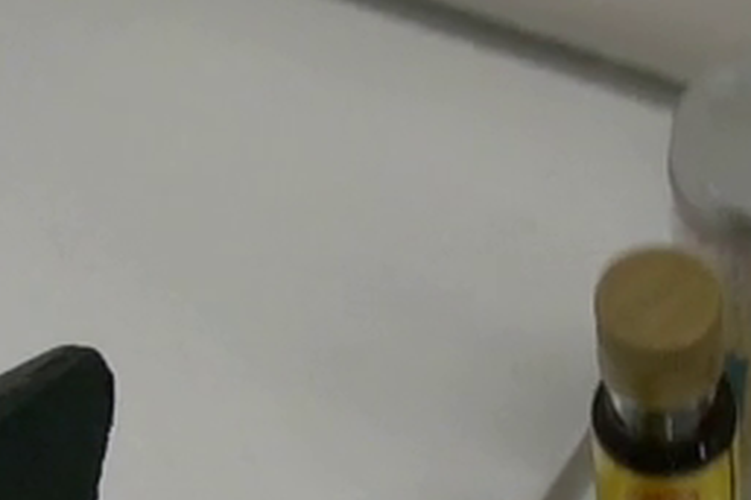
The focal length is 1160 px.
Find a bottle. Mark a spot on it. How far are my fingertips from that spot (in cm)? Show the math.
Where the fingertips would meet: at (438, 365), depth ≈ 14.9 cm
Bottle: at (664, 404), depth ≈ 26.2 cm
Ahead = object depth − fingertip depth = 26.2 − 14.9 = 11.3 cm
Right of the fingertips ≈ 4.7 cm
Down from the fingertips ≈ 2.4 cm
Total distance = √(ahead² + right² + down²) = √(11.3² + 4.7² + 2.4²) = 12.5 cm
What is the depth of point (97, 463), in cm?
14.7
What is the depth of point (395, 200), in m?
0.49
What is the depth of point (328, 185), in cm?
49.6
